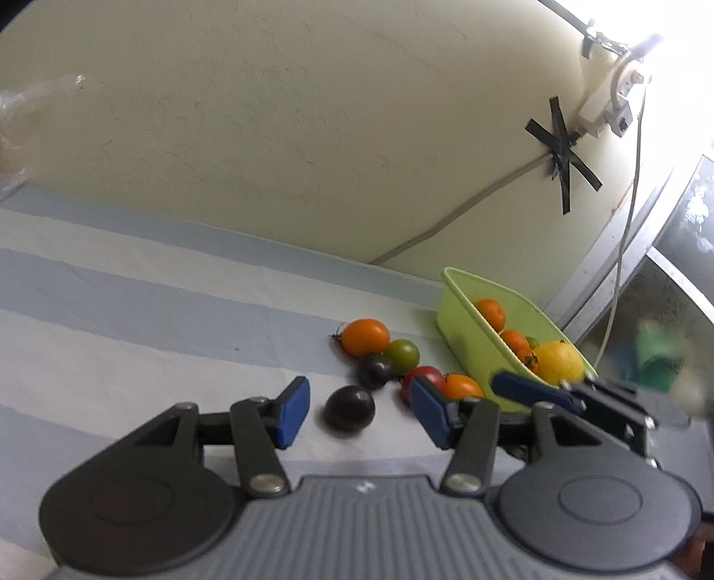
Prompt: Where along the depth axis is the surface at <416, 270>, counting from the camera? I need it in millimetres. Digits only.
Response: 450

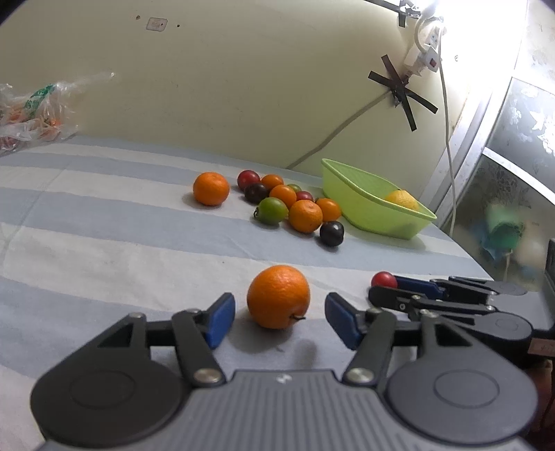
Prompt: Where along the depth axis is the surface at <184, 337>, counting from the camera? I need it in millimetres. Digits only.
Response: 75

